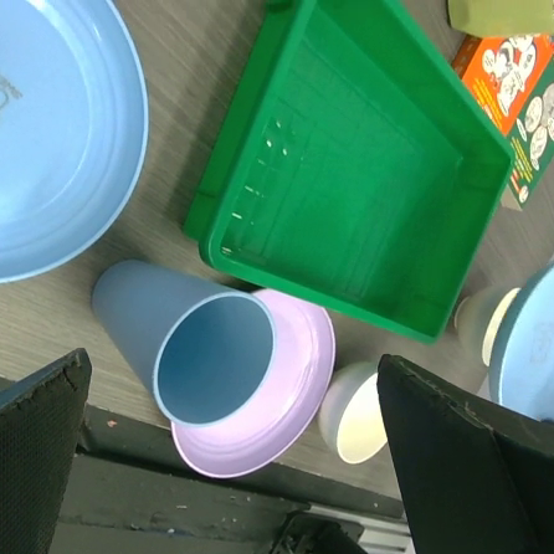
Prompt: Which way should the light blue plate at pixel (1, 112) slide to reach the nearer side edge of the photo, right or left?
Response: left

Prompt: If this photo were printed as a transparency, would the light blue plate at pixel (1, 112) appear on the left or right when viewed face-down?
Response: right

